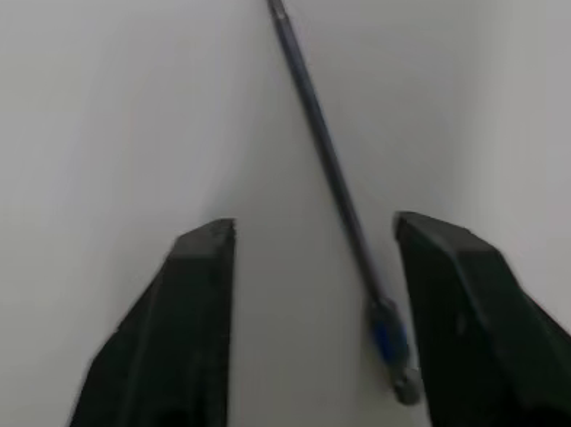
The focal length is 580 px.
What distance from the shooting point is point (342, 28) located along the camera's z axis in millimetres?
113

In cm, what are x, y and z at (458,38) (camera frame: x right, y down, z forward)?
(3.5, -3.6, 11.7)

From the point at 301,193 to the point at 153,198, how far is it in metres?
0.03

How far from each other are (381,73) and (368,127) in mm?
11

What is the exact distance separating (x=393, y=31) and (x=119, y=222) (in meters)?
0.07

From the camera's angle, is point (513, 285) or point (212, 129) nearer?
point (513, 285)

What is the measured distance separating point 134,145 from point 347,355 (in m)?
0.06

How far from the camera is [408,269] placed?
3.68 inches

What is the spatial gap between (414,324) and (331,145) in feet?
0.13

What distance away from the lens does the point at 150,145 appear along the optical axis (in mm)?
111

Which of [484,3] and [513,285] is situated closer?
[513,285]

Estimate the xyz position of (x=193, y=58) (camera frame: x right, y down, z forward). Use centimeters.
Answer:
(-1.8, -3.0, 11.0)

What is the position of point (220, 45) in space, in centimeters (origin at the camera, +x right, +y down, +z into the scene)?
(-1.3, -3.3, 11.0)

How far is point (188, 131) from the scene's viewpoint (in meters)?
0.11

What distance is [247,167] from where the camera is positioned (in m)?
0.11

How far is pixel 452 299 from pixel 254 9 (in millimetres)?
68

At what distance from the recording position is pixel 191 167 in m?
0.11

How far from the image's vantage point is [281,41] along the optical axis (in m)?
0.11

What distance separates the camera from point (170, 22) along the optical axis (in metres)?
0.11

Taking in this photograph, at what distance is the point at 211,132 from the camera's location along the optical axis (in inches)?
4.44
